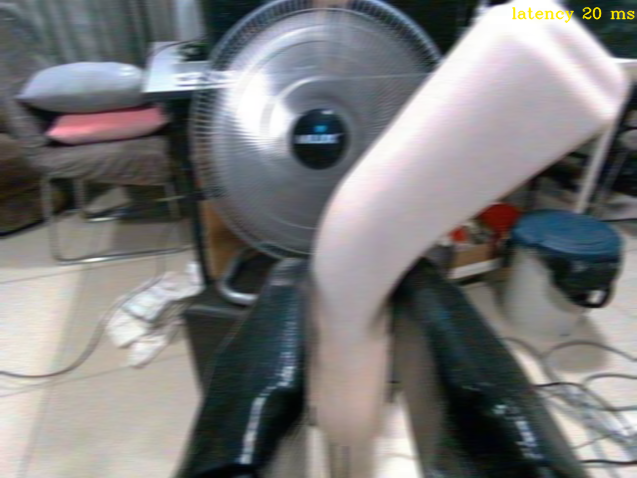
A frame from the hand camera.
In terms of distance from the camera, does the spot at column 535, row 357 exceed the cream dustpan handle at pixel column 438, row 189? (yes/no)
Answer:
Yes
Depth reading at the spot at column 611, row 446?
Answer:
87.8 cm
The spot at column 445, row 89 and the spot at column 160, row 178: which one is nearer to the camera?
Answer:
The spot at column 445, row 89
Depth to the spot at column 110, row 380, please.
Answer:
104.6 cm
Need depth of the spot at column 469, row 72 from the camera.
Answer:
6.5 cm
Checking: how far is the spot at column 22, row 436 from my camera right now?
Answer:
92.3 cm
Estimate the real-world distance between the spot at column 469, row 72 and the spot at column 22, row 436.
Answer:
120.9 cm
